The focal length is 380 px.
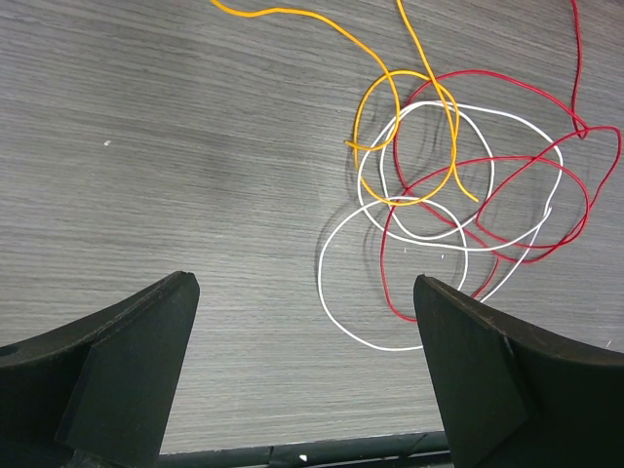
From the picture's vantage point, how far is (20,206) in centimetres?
20.1

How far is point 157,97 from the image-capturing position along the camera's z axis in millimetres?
204

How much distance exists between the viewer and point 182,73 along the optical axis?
204 mm

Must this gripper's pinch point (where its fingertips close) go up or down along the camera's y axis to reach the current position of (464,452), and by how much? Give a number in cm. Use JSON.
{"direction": "down", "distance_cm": 4.0}

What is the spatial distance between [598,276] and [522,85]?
0.728ft

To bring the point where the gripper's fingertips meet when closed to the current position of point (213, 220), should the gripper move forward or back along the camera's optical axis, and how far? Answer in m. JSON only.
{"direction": "forward", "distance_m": 0.084}

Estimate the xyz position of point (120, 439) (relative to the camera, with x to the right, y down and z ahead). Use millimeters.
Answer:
(-46, 48, 90)

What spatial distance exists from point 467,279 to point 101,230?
10.44 inches

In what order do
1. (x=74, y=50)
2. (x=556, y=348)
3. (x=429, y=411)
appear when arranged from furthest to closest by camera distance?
(x=429, y=411)
(x=74, y=50)
(x=556, y=348)

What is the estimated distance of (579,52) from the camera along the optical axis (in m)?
0.272

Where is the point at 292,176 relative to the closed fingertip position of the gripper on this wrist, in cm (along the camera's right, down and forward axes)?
(-0.9, -5.5, 9.1)

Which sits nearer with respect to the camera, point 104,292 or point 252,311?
point 104,292

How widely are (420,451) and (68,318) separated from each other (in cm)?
34.0

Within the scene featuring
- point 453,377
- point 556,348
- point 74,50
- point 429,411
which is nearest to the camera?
point 556,348

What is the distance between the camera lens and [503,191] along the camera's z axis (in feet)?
0.959

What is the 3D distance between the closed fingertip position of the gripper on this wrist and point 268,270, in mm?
109

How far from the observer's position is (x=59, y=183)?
0.666 ft

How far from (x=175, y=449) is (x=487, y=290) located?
274mm

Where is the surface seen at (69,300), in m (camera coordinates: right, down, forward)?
(-0.143, 0.038, 0.223)

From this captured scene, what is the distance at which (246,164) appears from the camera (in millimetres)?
229

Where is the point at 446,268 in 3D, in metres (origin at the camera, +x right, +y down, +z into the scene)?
(0.104, 0.025, 0.299)

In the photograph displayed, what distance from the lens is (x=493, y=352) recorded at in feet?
0.280

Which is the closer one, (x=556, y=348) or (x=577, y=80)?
(x=556, y=348)

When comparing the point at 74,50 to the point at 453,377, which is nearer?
the point at 453,377

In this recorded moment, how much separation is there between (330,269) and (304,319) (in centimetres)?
4.1

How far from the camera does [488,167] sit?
28.1cm

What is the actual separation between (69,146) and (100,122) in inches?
0.82
